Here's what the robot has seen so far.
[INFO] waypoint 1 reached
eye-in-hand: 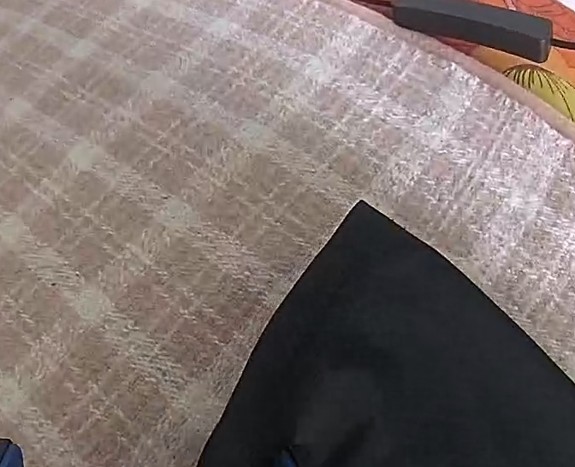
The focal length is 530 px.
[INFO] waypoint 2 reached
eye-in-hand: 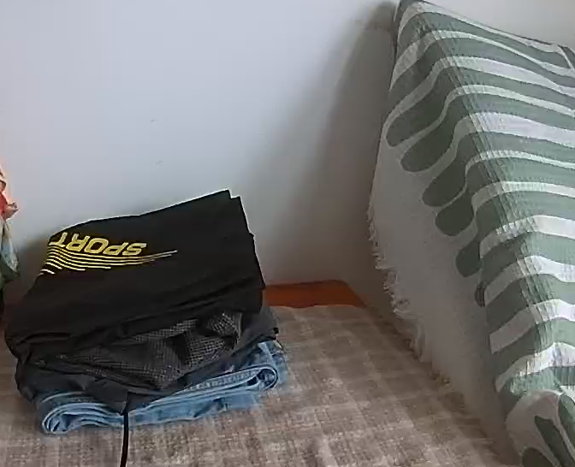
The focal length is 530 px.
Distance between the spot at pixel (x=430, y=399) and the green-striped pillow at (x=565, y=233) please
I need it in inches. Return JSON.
{"result_in": 9.9}
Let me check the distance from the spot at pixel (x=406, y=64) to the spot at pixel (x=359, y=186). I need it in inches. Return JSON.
{"result_in": 7.7}
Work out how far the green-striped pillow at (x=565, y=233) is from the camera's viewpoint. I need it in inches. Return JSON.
{"result_in": 22.1}
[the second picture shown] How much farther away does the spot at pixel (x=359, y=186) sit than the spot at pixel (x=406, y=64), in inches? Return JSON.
{"result_in": 4.7}
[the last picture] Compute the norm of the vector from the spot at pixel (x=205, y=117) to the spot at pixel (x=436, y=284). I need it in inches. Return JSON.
{"result_in": 13.7}
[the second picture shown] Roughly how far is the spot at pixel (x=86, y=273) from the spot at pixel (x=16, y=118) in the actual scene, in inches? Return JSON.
{"result_in": 8.9}
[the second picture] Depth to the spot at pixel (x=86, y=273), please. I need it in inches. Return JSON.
{"result_in": 20.7}
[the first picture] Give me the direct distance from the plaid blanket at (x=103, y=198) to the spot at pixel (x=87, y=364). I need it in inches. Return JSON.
{"result_in": 2.3}
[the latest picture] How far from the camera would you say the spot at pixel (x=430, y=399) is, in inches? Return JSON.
{"result_in": 21.0}
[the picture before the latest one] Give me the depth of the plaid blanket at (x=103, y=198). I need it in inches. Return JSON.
{"result_in": 6.6}
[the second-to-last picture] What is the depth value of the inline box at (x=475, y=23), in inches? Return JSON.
{"result_in": 7.4}
